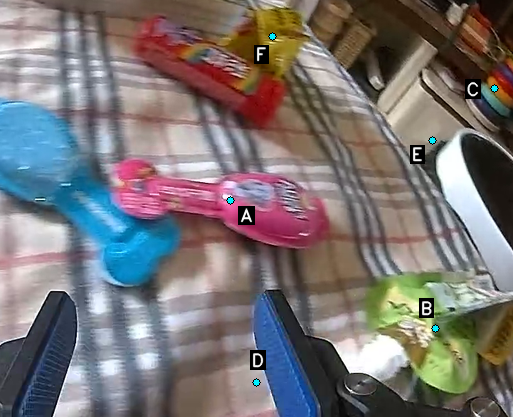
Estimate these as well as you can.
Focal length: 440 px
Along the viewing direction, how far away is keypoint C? 108.0cm
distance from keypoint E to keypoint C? 24.7cm
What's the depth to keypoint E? 119.8cm
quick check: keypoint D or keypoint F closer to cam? keypoint D
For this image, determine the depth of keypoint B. 19.6cm
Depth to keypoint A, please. 19.1cm
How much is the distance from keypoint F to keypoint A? 12.4cm
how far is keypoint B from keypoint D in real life 9.3cm
